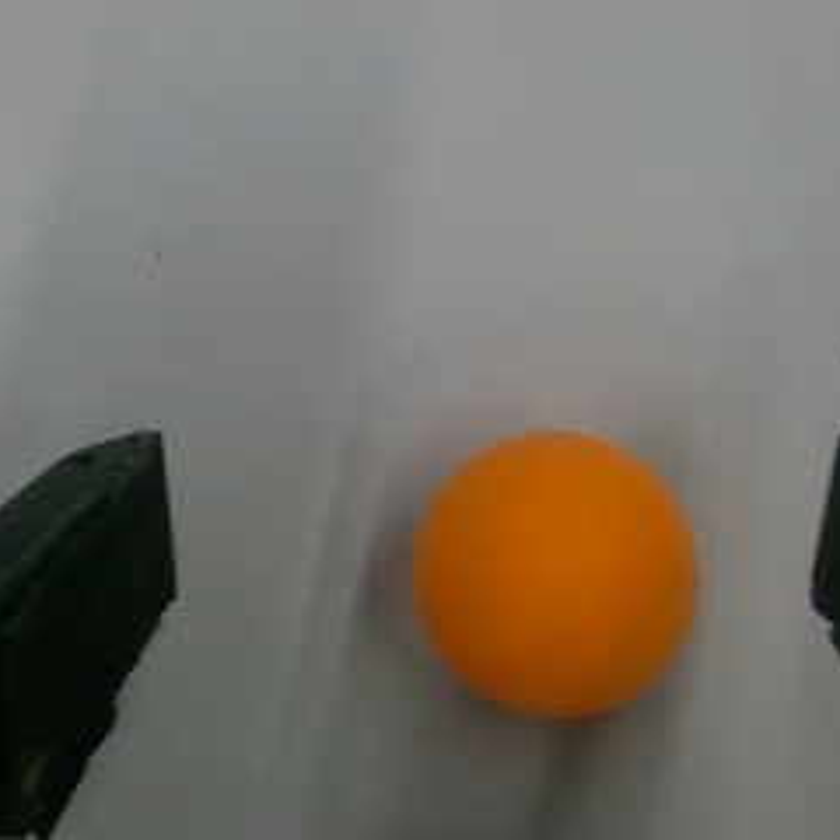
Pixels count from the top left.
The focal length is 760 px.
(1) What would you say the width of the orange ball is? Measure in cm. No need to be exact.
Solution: 4 centimeters
